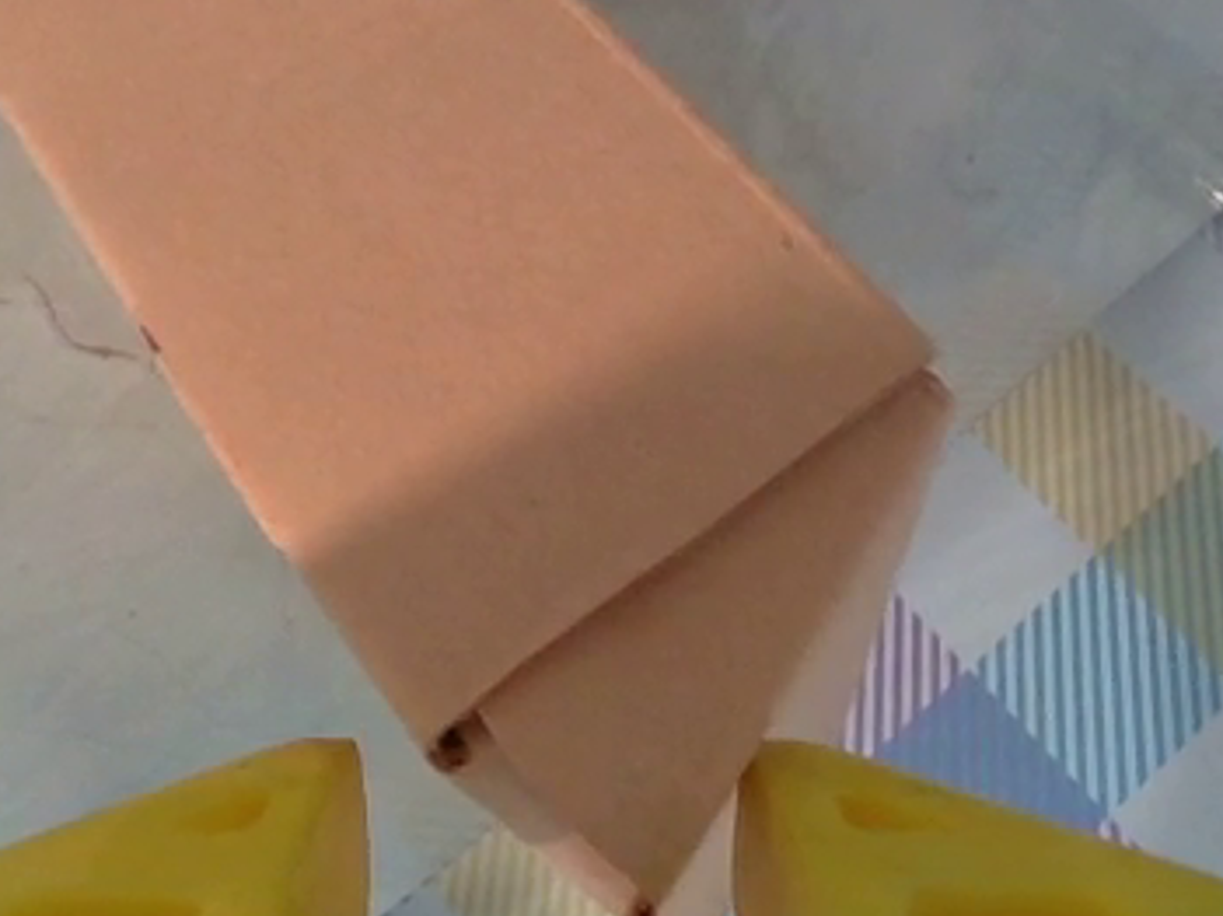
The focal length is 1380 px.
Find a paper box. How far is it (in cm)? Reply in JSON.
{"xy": [567, 414], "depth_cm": 9.0}
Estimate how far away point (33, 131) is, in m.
0.106
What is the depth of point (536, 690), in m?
0.084
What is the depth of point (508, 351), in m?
0.093
